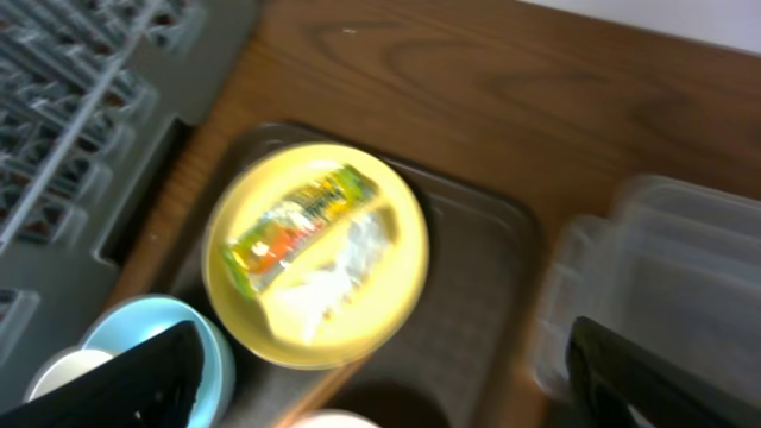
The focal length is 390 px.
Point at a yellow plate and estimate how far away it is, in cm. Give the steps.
Pixel: (358, 331)
Endpoints: (203, 255), (427, 255)
Apparent span = 427 - 203 = 224 px
Real span ≈ 18.8 cm
Distance from the camera = focal length · real span / apparent span = 390 · 18.8 / 224 = 32.7 cm
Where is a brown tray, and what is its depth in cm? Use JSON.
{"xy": [440, 363], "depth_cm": 29.6}
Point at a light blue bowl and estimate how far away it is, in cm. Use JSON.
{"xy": [149, 314], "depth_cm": 29.6}
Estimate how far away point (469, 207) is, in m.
0.331
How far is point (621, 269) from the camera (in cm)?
20.7
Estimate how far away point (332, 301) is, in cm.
31.4
